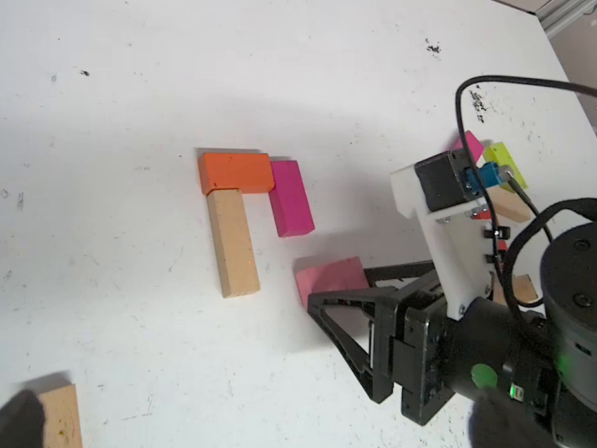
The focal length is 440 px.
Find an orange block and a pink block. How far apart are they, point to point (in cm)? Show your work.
Orange block: at (241, 173), depth ≈ 35.5 cm
Pink block: at (288, 199), depth ≈ 36.5 cm
Offset across the image ≈ 4.4 cm
Depth offset = 36.5 - 35.5 = 1.0 cm
Straight-line distance = √(offset across the image² + depth offset²) = √(4.4² + 1.0²) = 4.5 cm
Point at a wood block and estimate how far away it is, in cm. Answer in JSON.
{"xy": [228, 221], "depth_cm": 33.2}
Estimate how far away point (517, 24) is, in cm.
75.5
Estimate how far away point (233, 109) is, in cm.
39.8
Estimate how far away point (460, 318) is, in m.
0.263
